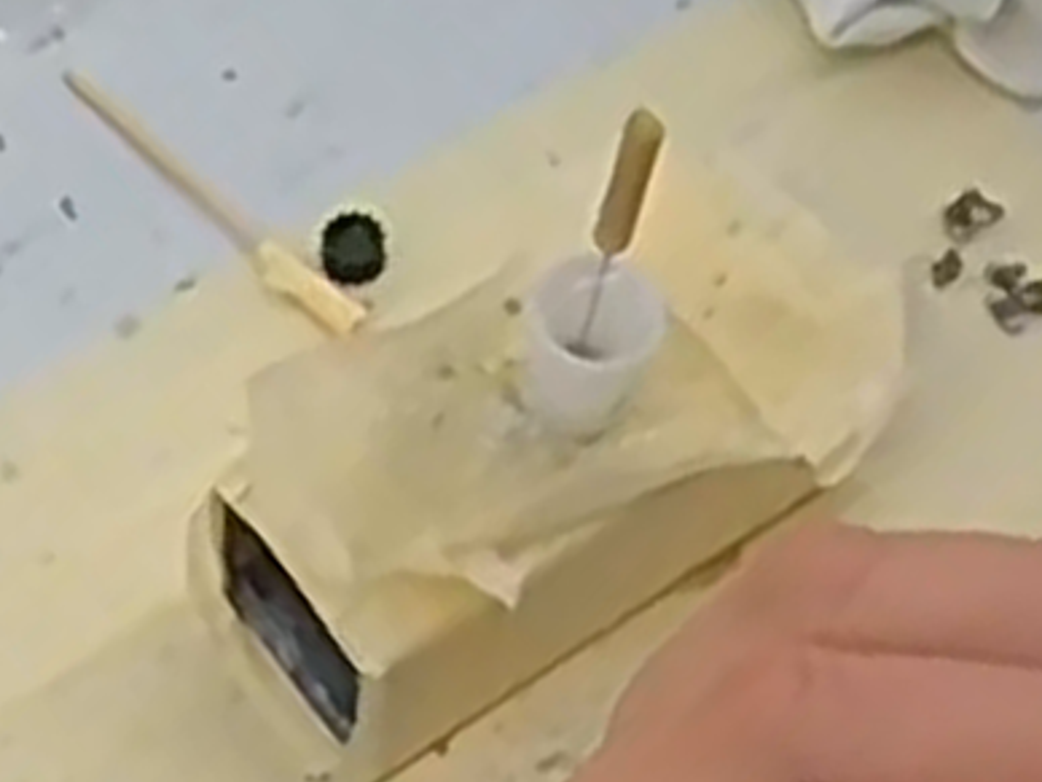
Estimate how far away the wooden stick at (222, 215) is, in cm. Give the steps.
Edge pixels: (63, 82), (357, 330)
True span ≈ 5.2 cm
Apparent span = √((357 - 63)² + (330 - 82)²) = 385 px
Focal length ≈ 2150 px
Distance = focal length × true span / apparent span = 2150 × 5.2 / 385 = 29.0 cm
